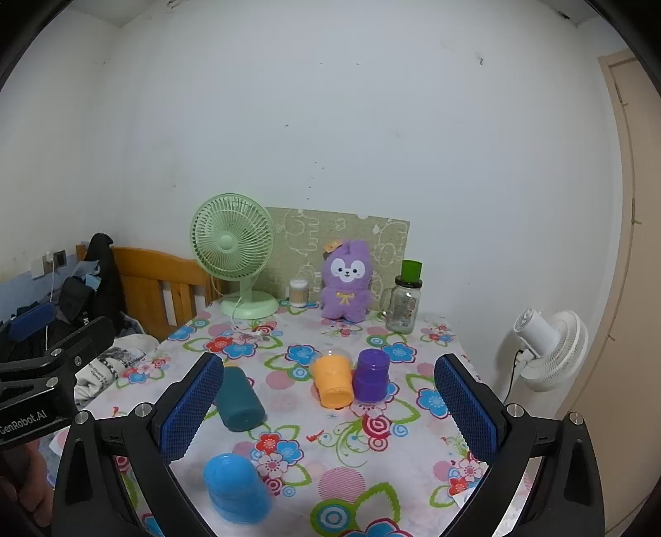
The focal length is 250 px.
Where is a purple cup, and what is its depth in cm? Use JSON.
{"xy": [372, 375], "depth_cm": 37.7}
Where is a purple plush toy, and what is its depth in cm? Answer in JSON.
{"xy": [346, 281], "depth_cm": 66.8}
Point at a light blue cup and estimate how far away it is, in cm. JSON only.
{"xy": [233, 487], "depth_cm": 16.0}
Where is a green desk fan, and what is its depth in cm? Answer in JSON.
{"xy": [235, 252], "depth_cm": 56.0}
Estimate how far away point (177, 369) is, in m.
0.408
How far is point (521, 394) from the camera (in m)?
0.667
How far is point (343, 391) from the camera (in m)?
0.361
